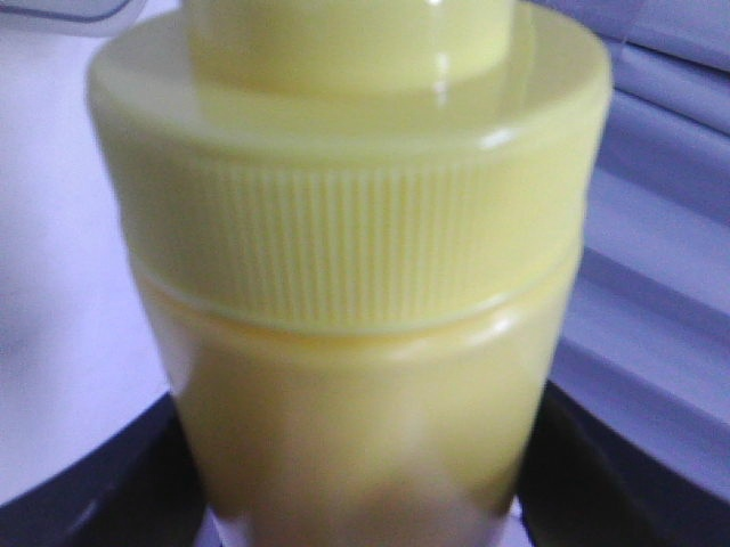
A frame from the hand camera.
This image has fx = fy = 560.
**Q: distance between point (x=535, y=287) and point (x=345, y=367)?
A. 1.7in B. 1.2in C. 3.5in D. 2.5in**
B

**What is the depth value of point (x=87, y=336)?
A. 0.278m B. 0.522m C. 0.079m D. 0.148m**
A

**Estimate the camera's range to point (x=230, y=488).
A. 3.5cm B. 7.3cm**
B

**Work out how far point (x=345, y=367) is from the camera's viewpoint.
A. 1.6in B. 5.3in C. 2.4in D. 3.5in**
C

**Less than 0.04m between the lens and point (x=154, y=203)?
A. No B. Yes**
A

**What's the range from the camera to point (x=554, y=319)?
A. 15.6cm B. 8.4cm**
B

